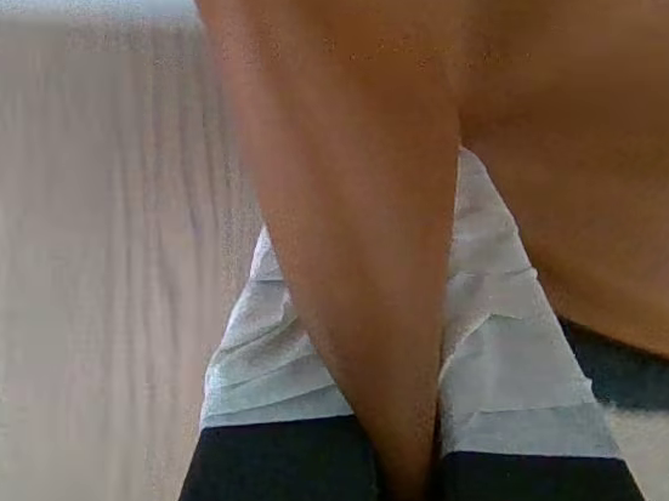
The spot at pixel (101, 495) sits 296 mm from the camera.
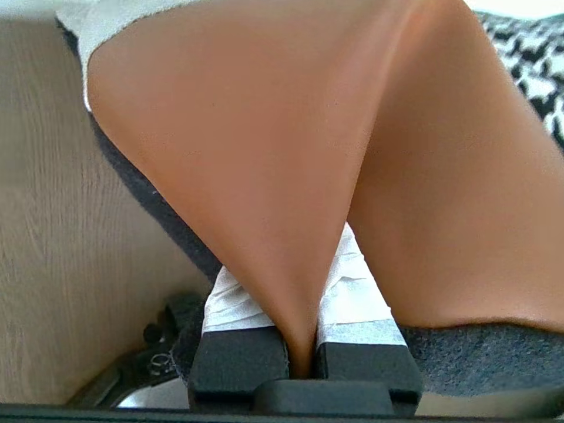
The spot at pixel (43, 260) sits 559 mm from the camera.
